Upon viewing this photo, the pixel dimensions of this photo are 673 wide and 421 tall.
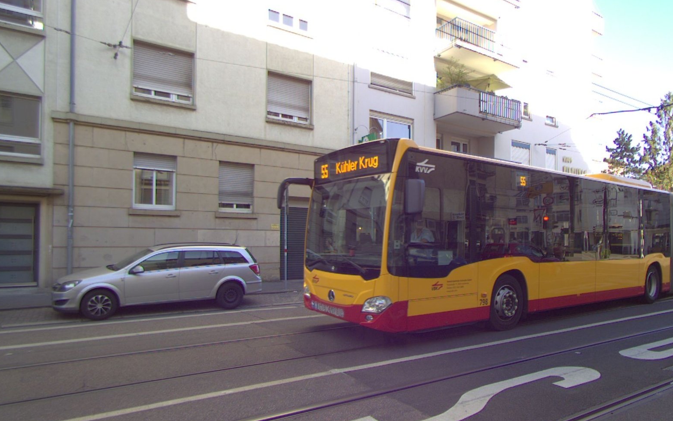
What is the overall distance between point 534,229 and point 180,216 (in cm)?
1063

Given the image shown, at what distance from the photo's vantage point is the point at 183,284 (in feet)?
32.3

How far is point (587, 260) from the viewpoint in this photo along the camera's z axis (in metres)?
8.43

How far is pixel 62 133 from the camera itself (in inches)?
484

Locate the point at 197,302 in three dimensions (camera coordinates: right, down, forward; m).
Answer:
(-3.38, 2.16, 10.53)

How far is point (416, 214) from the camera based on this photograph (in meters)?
5.98

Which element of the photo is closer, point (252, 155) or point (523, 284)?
point (523, 284)

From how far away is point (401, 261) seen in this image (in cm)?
609

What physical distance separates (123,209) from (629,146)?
63.6m

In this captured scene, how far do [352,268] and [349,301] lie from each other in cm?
56

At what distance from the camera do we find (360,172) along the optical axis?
7510 mm

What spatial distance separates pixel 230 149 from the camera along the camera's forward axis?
14536 mm

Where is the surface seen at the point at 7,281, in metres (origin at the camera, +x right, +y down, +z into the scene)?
(-8.75, 1.82, 11.91)

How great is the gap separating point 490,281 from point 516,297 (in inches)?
34.6

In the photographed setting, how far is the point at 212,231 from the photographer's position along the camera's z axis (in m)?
14.1

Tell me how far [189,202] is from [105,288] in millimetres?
5002

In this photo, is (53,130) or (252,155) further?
(252,155)

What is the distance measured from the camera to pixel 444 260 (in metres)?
6.42

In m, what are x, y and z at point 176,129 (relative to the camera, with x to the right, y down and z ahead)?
(-4.90, -2.38, 13.64)

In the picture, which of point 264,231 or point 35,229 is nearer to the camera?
point 35,229

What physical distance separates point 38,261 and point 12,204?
5.55 ft

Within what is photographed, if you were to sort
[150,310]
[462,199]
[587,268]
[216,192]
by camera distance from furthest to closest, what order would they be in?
[216,192], [150,310], [587,268], [462,199]

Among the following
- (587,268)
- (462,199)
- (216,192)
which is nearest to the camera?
(462,199)
